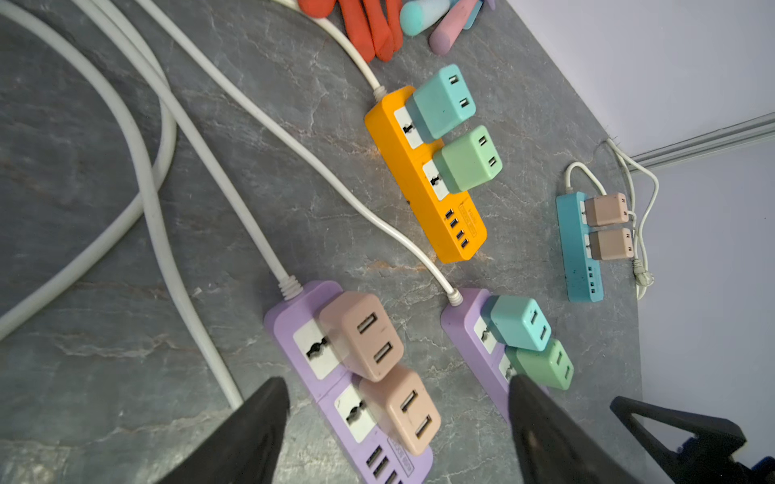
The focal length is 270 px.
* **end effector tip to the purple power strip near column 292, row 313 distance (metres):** 0.096
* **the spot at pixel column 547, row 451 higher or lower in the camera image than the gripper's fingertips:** lower
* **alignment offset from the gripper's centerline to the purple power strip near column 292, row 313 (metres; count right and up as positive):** (-0.060, -0.027)
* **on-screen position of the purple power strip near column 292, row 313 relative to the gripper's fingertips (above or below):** above
